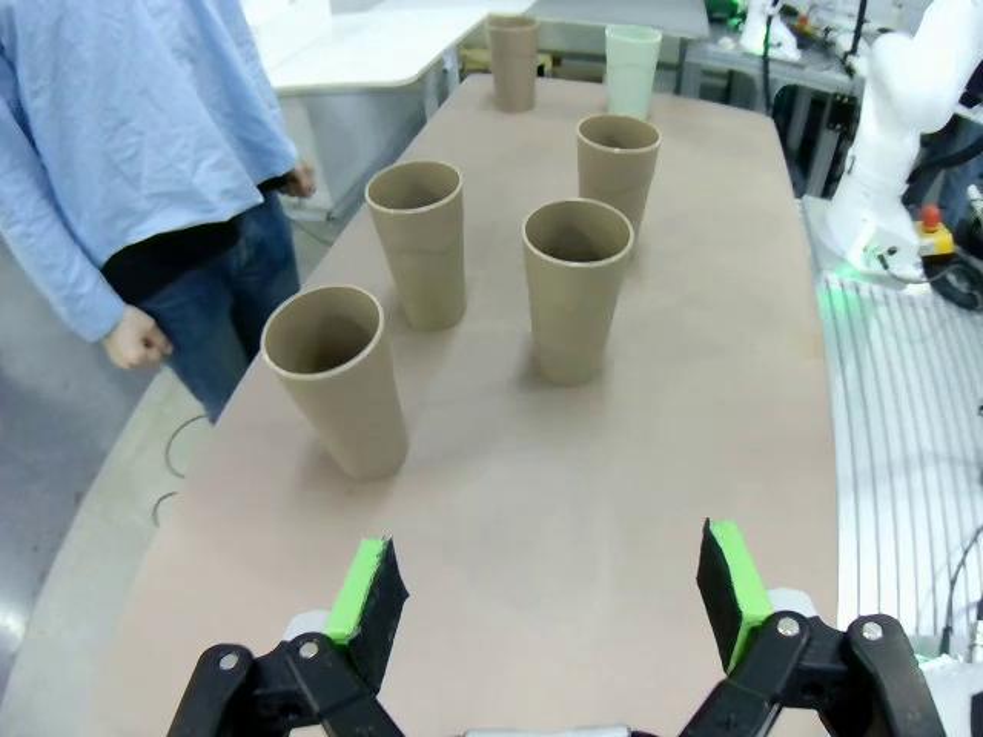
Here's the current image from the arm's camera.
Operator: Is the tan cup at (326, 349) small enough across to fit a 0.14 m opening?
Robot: Yes.
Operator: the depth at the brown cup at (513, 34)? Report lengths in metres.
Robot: 0.765
